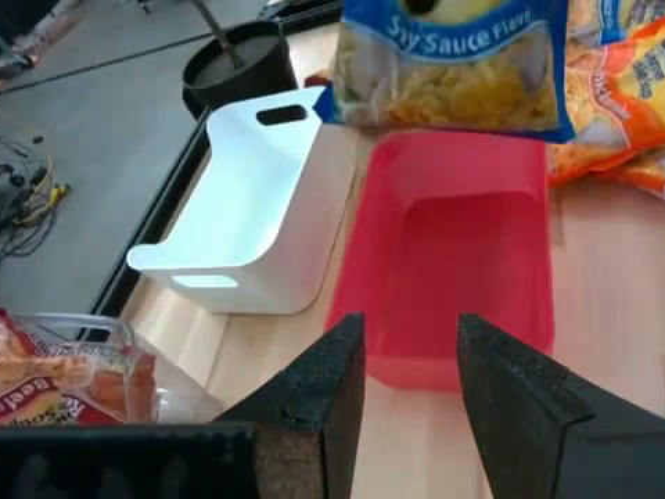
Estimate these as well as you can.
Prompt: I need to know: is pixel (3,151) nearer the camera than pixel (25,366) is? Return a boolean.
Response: false

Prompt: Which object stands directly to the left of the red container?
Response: A white container with cut-out handles stands directly to the left of the red container.

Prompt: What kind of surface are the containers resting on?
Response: They are resting on a light, wood-toned surface.

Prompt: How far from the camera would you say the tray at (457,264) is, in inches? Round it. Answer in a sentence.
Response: The camera is 13 inches from the tray at (457,264).

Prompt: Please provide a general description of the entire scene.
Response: Two dark gripper fingers extend into the foreground above a light tabletop that holds an empty red container and a white container. Colourful food packets appear at the upper right and lower left, one of them bearing the words "Soy Sauce Flavor". Beyond the table, a dark pot and some tangled cables are visible against a grey floor.

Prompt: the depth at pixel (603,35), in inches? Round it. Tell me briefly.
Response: Close to 15 inches.

